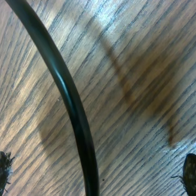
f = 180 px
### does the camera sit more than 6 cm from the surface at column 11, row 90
yes

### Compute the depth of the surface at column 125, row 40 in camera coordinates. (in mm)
roughly 98 mm

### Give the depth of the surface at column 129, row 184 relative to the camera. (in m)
roughly 0.127 m

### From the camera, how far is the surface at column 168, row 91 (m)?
roughly 0.102 m

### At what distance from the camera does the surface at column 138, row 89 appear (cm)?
roughly 10.5 cm

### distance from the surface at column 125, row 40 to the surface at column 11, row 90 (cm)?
roughly 8.6 cm

